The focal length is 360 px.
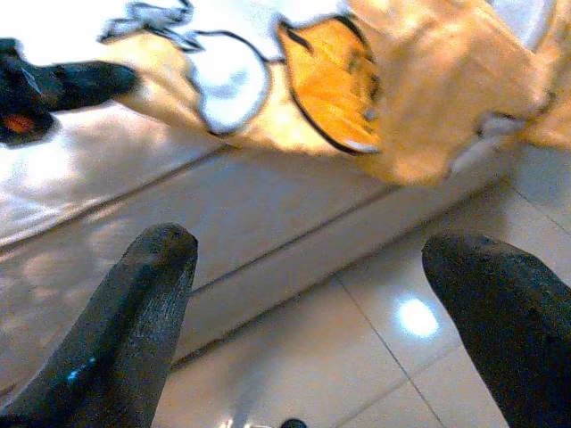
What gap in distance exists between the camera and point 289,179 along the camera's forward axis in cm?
47.0

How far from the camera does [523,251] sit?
0.076m

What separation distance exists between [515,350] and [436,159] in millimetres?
489

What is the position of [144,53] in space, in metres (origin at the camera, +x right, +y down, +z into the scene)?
(-0.125, -0.144, 0.327)

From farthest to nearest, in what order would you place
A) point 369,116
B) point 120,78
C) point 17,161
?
point 369,116, point 17,161, point 120,78

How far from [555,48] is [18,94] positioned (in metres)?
0.558

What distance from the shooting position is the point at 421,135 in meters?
0.484

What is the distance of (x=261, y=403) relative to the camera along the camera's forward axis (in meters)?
0.705

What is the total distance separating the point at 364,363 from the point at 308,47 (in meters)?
0.616

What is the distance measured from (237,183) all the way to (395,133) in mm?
216

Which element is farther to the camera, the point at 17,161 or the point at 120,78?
the point at 17,161

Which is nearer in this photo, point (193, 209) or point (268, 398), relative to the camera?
point (193, 209)

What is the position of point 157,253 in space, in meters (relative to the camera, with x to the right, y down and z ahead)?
(-0.027, 0.009, 0.079)

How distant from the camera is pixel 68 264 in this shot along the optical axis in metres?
0.391

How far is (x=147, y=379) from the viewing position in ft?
0.228

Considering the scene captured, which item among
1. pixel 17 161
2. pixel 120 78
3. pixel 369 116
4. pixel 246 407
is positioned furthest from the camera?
pixel 246 407

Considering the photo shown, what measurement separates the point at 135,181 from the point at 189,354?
1.734ft

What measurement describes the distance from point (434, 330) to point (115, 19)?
75.5cm

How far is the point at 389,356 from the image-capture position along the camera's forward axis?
73.0 cm

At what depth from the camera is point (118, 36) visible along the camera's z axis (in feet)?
1.078

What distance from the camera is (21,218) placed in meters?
0.334

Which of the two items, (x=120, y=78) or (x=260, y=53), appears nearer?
(x=120, y=78)

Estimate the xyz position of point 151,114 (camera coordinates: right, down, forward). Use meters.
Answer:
(-0.117, -0.087, 0.321)
